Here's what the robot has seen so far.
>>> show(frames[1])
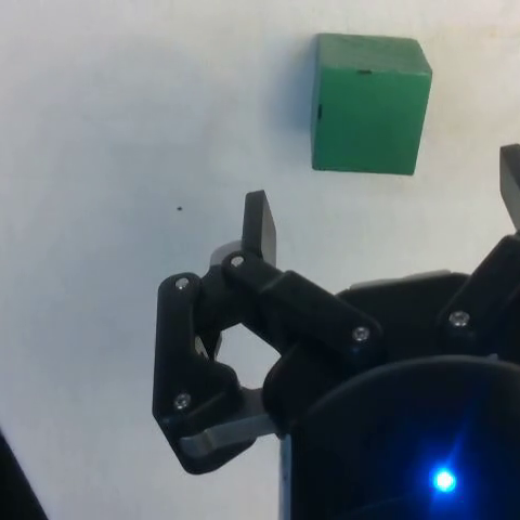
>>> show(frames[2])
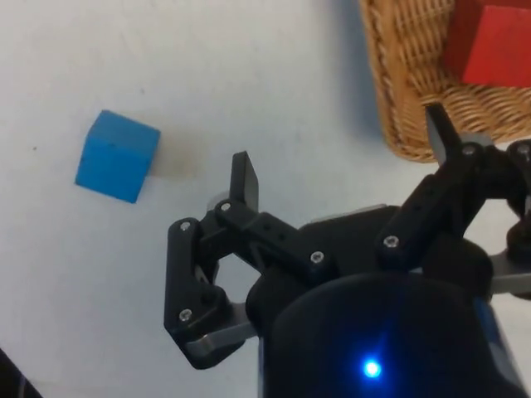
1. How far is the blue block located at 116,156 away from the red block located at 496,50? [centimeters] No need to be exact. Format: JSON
{"result_cm": 28}
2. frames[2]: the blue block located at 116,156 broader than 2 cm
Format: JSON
{"result": true}
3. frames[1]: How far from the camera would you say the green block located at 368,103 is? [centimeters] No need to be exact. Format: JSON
{"result_cm": 29}
